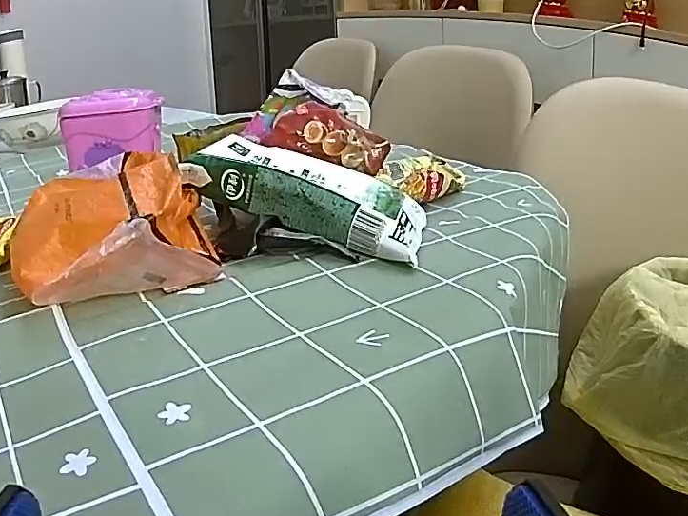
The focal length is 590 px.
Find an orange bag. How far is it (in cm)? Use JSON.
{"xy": [94, 229], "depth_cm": 29.5}
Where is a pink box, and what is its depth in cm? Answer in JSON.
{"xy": [112, 127], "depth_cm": 43.6}
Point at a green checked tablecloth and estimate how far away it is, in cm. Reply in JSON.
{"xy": [236, 392], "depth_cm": 23.5}
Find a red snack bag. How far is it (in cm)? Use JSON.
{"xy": [324, 134], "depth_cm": 38.4}
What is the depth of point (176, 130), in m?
0.79
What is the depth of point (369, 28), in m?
1.43
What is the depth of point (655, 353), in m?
0.36
